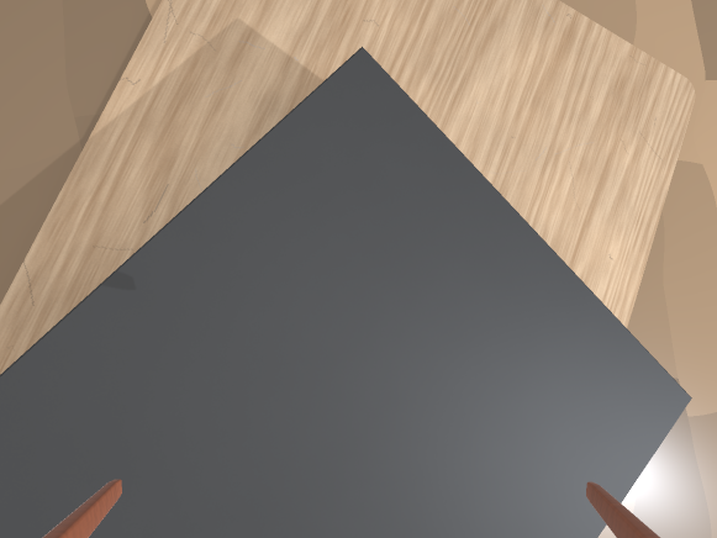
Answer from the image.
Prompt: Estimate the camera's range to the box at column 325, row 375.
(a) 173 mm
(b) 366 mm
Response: (a)

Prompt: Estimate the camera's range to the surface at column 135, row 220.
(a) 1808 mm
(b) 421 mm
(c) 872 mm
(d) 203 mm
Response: (d)

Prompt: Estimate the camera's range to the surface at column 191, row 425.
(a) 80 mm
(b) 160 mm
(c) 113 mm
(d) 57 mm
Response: (b)

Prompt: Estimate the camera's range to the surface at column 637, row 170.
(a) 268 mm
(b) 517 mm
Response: (a)

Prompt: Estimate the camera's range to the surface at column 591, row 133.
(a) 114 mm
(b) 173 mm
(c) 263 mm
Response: (c)

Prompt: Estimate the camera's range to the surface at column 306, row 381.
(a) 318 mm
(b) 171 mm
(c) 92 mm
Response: (b)

